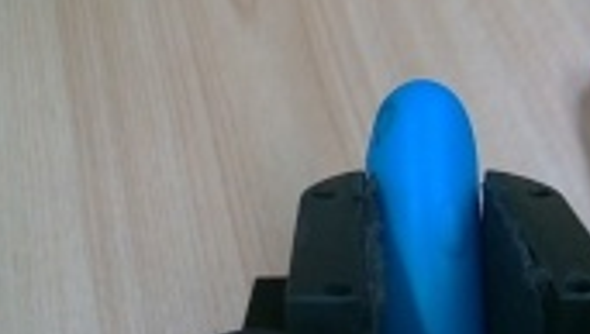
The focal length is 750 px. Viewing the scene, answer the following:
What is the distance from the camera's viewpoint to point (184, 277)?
143 mm

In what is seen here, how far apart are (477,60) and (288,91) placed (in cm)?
4.2

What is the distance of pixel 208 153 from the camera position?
156mm

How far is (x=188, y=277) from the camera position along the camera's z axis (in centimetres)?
14.3

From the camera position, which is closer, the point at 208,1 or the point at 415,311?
the point at 415,311

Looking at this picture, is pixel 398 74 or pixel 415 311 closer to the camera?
pixel 415 311

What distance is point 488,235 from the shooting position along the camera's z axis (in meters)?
0.094

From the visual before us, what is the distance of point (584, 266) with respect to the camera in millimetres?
75

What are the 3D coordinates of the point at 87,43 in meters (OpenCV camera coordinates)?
(-0.046, -0.028, 0.173)

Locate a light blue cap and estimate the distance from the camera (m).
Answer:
[426,235], 0.097 m

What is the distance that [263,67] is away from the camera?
16.7cm

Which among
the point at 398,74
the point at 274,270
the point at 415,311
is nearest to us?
the point at 415,311

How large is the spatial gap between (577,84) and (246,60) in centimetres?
7.3

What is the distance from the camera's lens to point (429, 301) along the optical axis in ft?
0.302

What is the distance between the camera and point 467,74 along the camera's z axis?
0.532 feet

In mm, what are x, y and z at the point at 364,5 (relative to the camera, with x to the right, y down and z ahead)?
(16, -37, 174)

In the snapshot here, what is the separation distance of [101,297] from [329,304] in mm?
80

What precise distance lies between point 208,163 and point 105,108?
0.027 meters
